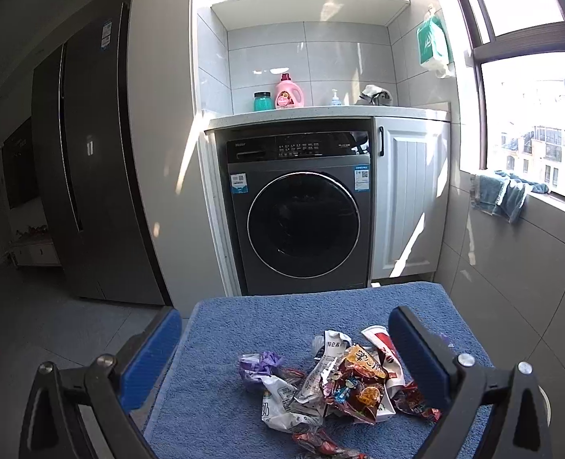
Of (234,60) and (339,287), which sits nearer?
(339,287)

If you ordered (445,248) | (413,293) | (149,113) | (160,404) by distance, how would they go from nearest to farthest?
(160,404)
(413,293)
(149,113)
(445,248)

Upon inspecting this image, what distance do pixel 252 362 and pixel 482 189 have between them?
0.987 metres

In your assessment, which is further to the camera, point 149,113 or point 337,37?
point 337,37

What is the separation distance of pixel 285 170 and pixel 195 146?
14.46 inches

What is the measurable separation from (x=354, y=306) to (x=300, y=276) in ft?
2.060

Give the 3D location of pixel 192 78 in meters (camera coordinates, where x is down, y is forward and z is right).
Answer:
(-0.582, 0.780, -0.346)

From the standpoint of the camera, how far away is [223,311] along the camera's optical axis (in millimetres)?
521

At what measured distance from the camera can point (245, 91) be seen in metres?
1.417

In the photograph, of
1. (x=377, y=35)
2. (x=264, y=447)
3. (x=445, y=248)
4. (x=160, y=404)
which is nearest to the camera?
(x=264, y=447)

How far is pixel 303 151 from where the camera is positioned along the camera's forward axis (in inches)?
36.85

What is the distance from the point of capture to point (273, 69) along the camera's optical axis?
1358 mm

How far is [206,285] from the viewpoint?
1.102 metres

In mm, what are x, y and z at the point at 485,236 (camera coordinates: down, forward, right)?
(20, 746, 811)

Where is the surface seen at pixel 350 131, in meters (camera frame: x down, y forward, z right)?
(-0.400, 0.922, 0.272)

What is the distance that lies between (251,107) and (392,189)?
101.8cm

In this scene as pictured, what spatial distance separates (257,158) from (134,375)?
0.956 metres

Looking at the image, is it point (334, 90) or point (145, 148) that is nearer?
point (145, 148)

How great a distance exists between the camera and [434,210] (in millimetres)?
1032

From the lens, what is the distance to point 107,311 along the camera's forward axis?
123.6 centimetres

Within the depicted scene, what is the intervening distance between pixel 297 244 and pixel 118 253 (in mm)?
959

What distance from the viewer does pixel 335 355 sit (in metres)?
0.309

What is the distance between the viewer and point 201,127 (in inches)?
34.96
